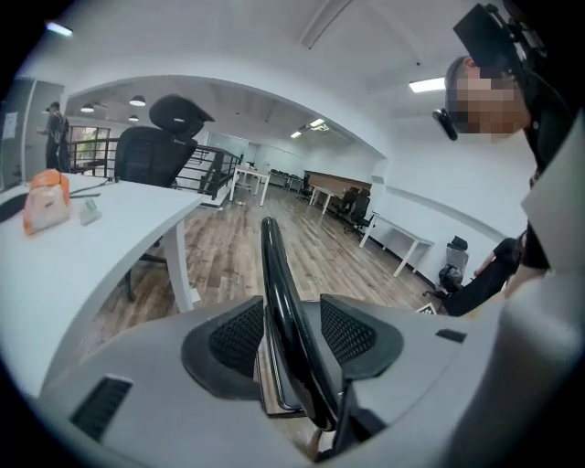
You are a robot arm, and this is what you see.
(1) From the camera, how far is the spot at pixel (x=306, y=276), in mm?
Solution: 1414 mm
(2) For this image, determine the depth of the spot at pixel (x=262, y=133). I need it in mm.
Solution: 5104 mm
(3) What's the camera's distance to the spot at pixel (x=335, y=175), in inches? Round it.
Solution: 194 in
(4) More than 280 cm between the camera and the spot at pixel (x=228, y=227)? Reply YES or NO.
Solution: NO
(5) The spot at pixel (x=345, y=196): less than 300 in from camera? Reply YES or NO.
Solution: YES
